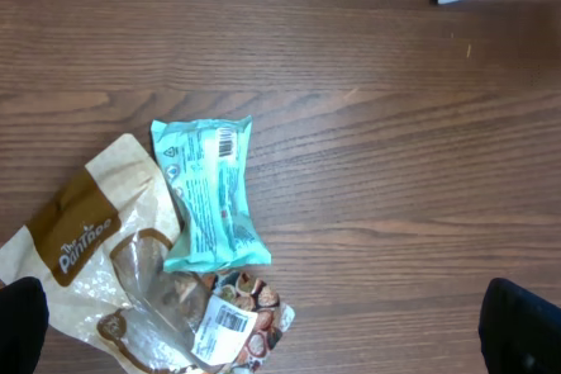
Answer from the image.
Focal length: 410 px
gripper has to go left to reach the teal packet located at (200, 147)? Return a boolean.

true

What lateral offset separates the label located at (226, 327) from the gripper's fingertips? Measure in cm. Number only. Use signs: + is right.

-2.3

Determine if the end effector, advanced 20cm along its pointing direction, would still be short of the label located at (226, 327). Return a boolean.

false

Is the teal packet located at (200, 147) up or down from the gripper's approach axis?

down

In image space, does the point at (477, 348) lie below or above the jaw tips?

below

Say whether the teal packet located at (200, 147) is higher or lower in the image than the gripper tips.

higher

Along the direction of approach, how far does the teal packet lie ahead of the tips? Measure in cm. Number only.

23.3

